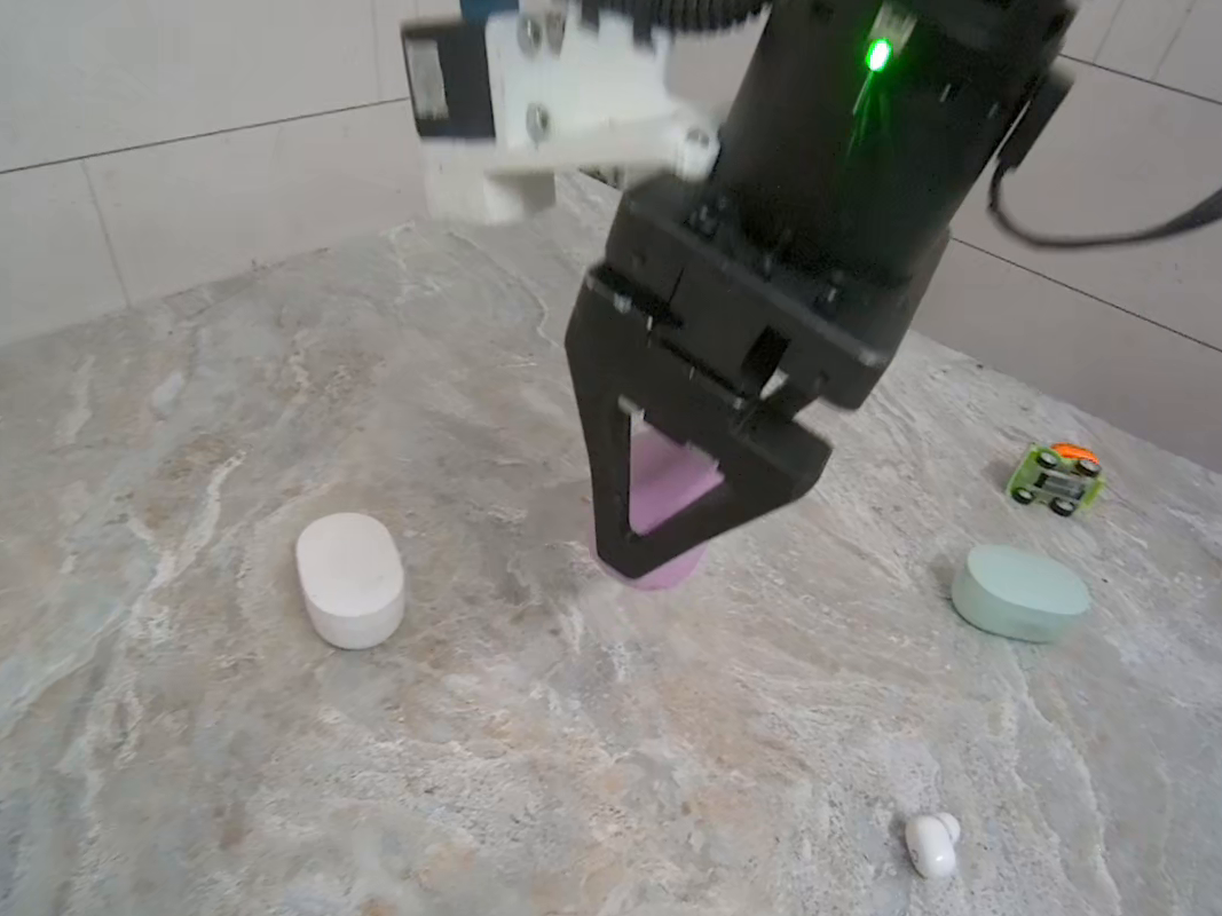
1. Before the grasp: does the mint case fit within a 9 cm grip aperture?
Yes
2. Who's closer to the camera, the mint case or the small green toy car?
The mint case
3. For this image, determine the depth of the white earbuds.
27.6 cm
